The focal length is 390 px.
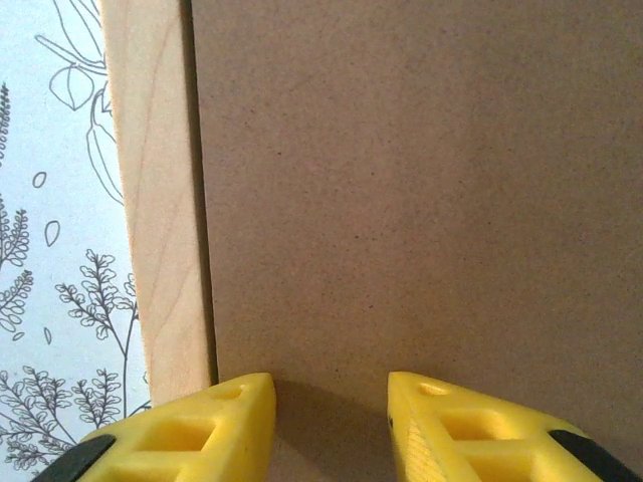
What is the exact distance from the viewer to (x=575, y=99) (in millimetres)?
79

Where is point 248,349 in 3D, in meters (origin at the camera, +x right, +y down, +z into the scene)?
(-0.018, 0.026, 0.092)

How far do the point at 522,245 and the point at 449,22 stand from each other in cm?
4.9

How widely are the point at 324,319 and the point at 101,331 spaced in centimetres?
6.1

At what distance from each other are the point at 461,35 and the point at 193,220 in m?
0.07

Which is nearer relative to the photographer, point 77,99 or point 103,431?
point 103,431

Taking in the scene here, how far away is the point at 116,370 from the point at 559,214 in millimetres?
118

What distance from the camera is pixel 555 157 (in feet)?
0.27

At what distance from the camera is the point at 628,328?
9.1 cm

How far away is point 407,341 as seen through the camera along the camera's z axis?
92 millimetres

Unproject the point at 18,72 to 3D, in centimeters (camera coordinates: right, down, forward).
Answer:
(-6.8, -3.8, 8.7)

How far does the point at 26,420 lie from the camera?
0.11 meters

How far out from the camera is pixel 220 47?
0.08 meters

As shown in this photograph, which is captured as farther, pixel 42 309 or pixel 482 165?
pixel 42 309

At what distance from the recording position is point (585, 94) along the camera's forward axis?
7.9 cm

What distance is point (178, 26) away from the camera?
7.6cm
